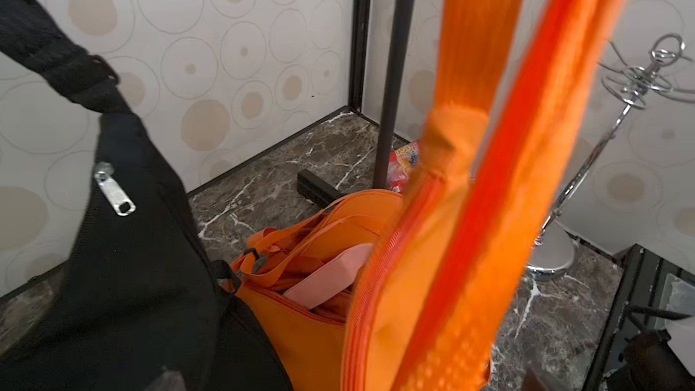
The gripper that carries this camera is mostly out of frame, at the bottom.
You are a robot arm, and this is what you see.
Operator: What is the separation between the fingertips and the pink strap seen at column 333, row 278?
[a] 36 cm
[b] 25 cm
[c] 54 cm
[d] 79 cm
Robot: a
